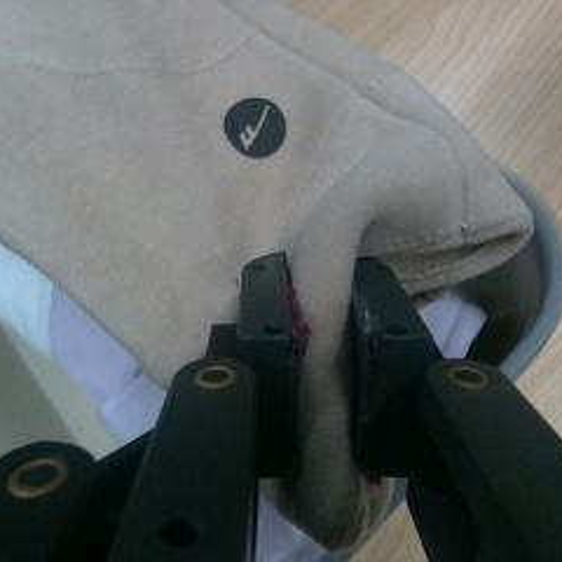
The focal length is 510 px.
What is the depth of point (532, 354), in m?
0.131
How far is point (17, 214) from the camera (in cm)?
11.8
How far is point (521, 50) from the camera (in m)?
0.262
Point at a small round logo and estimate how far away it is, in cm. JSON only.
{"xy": [256, 120], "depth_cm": 13.4}
